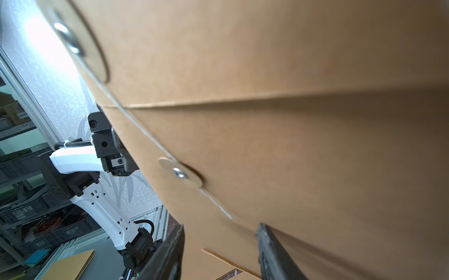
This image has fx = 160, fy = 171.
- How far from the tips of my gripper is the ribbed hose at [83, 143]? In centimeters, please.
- 39.5 centimetres
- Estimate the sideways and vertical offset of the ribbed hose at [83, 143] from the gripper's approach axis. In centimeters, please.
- 30.3 centimetres to the left, then 7.2 centimetres down
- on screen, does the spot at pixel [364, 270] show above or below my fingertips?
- below
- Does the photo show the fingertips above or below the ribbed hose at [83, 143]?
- below
